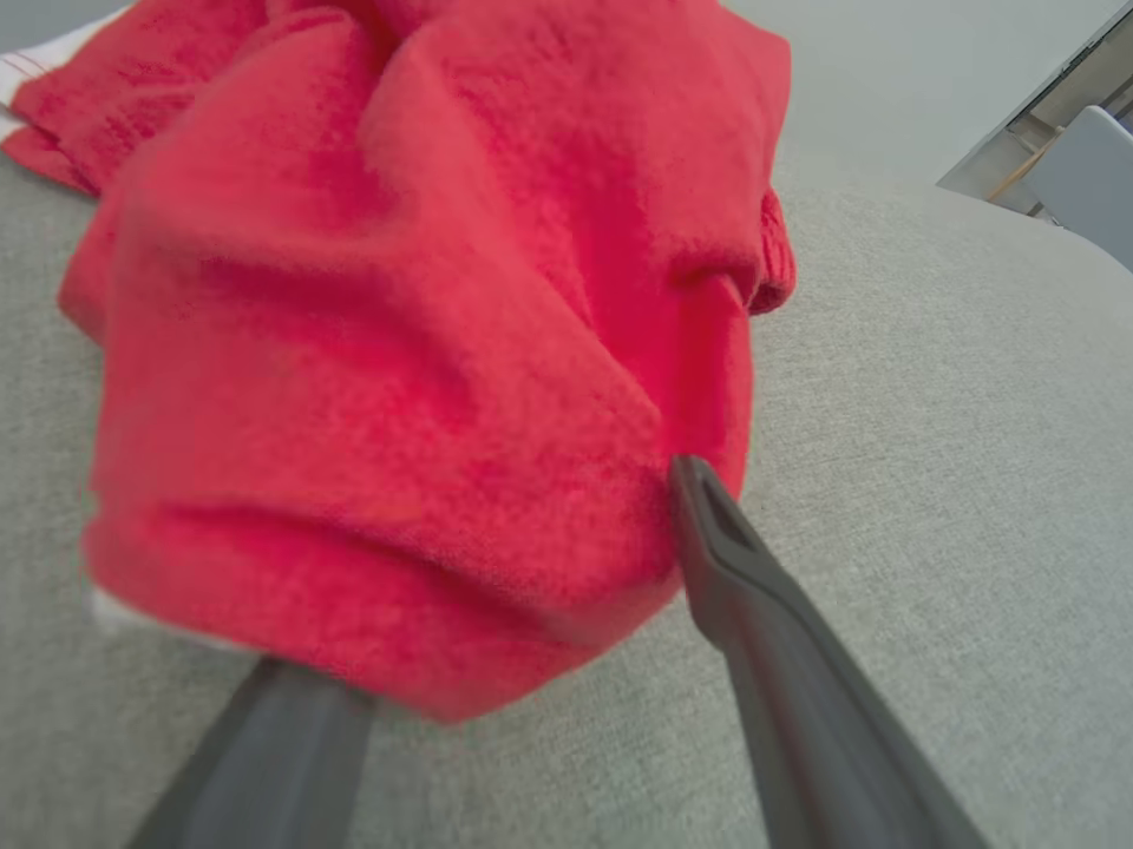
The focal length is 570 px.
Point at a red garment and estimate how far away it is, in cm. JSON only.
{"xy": [432, 261], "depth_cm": 7.9}
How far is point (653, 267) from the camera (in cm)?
11.2
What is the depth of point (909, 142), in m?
0.795
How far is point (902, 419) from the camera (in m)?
0.210
